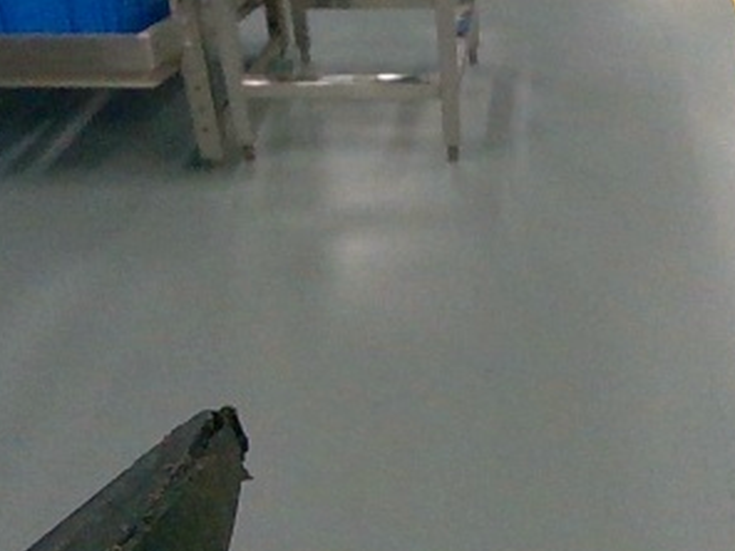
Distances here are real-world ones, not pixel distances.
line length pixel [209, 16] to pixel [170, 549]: 7 feet
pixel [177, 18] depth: 7 feet
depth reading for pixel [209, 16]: 7 feet
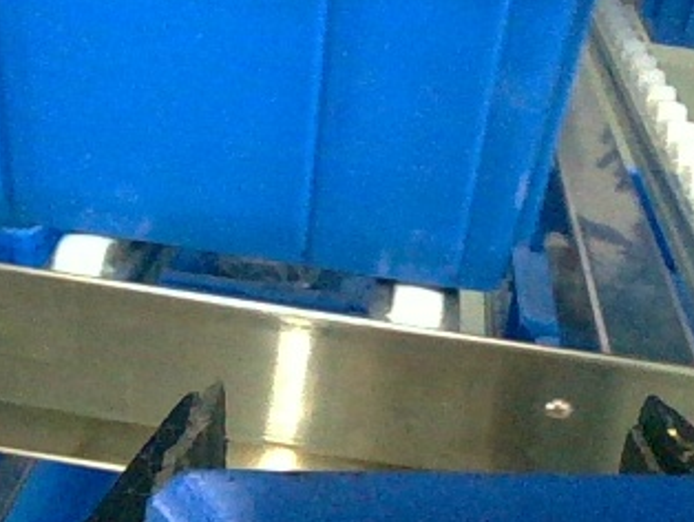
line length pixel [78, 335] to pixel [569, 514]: 1 foot
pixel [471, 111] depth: 1 foot
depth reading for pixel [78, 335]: 1 foot
